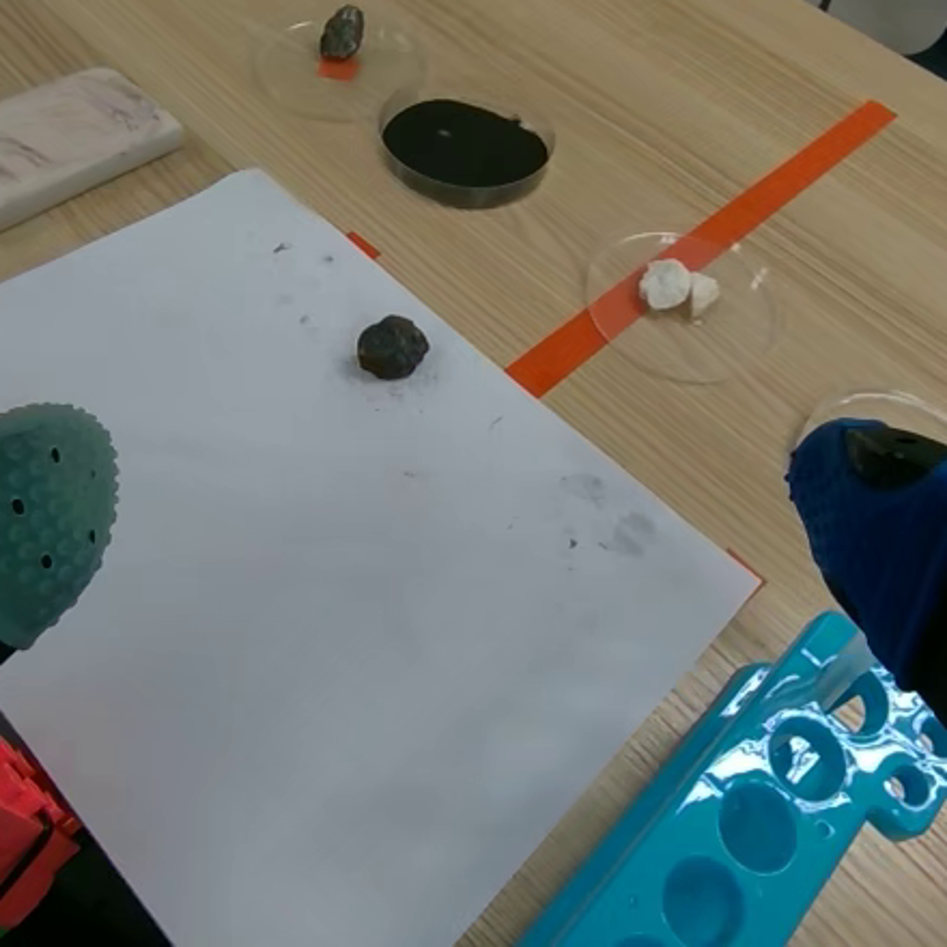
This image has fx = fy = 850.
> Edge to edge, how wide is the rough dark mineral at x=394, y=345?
2.6 cm
